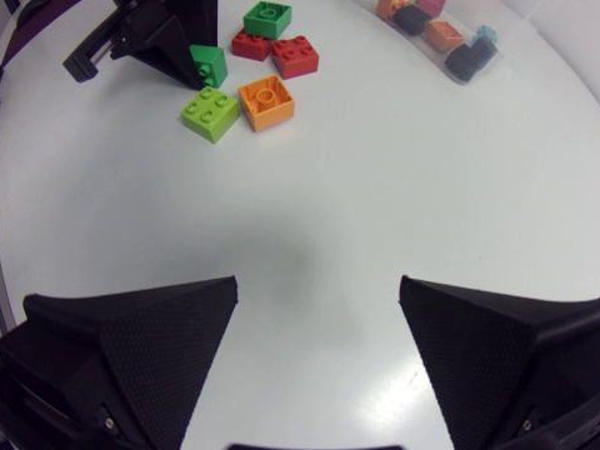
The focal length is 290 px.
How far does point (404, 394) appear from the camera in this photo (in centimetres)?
15.7

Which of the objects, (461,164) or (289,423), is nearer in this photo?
(289,423)

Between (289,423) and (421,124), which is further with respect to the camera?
(421,124)

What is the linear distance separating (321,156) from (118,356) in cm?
18.1

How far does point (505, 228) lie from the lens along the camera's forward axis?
19.1 cm

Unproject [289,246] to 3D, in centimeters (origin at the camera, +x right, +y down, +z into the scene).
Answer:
(-0.7, 1.4, 18.1)

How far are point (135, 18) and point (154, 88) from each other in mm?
105

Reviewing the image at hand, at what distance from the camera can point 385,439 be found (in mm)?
147

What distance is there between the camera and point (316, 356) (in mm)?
164

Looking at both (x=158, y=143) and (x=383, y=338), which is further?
(x=158, y=143)

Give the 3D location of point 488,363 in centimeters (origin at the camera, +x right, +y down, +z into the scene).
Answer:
(4.2, 3.3, 4.9)

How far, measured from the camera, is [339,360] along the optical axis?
0.163 m

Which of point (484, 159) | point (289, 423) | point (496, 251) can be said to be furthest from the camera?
point (484, 159)

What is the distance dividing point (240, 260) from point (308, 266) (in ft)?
0.141

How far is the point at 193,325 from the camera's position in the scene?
0.250 ft

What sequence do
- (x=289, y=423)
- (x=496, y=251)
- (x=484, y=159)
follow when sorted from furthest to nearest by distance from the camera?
(x=484, y=159), (x=496, y=251), (x=289, y=423)

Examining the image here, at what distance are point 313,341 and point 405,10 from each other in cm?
31.0

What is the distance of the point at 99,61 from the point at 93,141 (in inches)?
4.80

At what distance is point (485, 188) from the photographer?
0.200 m

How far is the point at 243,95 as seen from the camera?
18.6 cm

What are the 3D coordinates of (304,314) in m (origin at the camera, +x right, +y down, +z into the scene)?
(0.002, 0.055, 0.171)

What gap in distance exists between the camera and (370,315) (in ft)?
0.563

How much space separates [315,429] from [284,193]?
0.527ft
